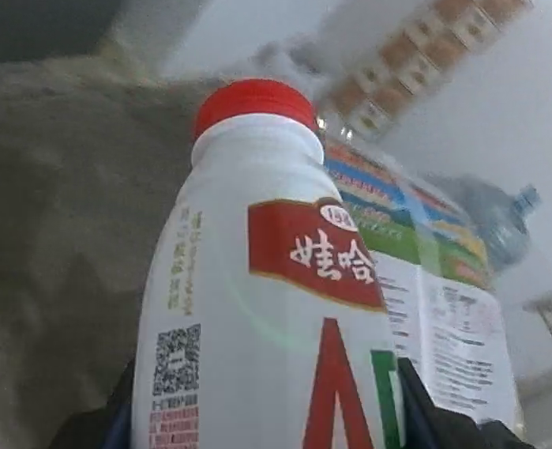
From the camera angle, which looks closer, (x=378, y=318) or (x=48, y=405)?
(x=378, y=318)

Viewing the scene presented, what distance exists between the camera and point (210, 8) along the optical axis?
42.56 inches

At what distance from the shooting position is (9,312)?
0.66 metres

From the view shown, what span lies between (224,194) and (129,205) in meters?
0.86

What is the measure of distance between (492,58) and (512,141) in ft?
0.83

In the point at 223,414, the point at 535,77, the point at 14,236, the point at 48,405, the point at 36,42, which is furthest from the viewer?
the point at 535,77

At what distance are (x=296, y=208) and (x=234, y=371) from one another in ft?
0.13

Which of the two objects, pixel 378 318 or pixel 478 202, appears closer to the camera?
pixel 378 318

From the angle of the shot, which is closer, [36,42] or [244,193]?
[244,193]

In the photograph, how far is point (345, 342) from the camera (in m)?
0.09

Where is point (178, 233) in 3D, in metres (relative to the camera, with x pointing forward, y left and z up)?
(0.110, 0.022, -0.002)

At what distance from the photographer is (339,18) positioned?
1.49 m

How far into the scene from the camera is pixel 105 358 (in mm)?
724

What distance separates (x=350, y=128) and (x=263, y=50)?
0.36 metres

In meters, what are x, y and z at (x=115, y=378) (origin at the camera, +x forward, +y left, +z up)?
(0.717, 0.255, -0.243)

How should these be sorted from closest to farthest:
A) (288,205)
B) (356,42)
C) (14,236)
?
1. (288,205)
2. (14,236)
3. (356,42)

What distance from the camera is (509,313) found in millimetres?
1483

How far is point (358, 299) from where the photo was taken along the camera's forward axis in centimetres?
10.1

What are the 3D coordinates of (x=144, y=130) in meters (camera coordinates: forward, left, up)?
(1.075, 0.301, 0.219)

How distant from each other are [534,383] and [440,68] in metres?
1.13

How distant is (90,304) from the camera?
0.76m

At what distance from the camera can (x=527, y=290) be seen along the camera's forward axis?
1.43 metres

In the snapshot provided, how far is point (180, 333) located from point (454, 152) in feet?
4.85
